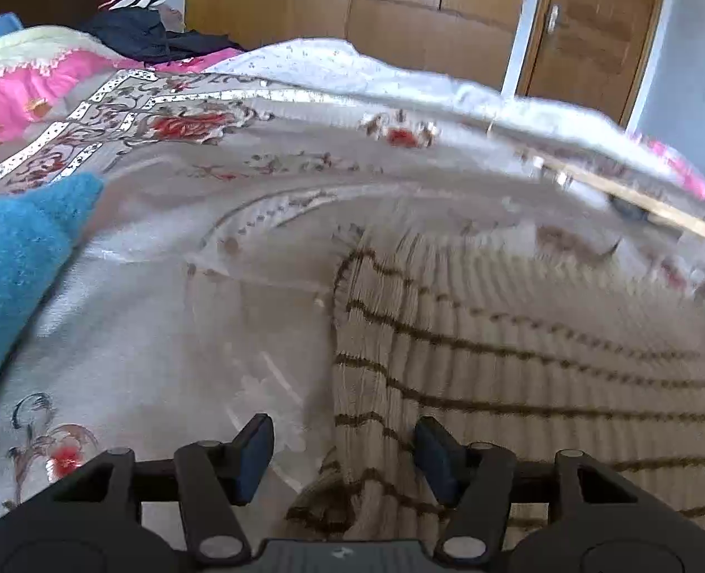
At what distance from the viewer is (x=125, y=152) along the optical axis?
1.246 feet

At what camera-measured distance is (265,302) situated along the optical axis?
0.216 metres

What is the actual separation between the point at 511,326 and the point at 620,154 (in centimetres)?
77.3

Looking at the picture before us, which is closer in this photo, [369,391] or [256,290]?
[369,391]

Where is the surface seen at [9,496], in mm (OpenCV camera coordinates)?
(-140, 80, 108)

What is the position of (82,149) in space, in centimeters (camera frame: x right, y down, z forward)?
(-30.7, -16.7, 38.5)

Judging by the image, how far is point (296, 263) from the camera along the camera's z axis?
0.804 feet

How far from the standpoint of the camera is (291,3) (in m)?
1.657

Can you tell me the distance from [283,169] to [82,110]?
37.6 cm

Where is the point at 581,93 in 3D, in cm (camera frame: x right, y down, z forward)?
(151.5, -132.1, 223.9)

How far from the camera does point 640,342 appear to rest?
0.738 ft

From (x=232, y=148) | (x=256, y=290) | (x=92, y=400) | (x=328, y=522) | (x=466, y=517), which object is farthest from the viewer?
(x=232, y=148)

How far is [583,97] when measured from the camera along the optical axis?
2.251 m

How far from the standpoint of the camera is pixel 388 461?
0.465ft

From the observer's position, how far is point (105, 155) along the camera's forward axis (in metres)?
0.371

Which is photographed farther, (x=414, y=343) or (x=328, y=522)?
(x=414, y=343)

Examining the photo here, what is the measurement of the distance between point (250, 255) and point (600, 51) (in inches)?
114.68

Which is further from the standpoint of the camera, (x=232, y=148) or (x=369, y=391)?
(x=232, y=148)

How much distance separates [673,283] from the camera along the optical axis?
1.001 feet

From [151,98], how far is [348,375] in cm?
55.6

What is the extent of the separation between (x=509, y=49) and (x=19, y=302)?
2.225m

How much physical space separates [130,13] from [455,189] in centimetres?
89.4

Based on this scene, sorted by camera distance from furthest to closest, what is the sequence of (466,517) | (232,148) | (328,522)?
(232,148) → (328,522) → (466,517)
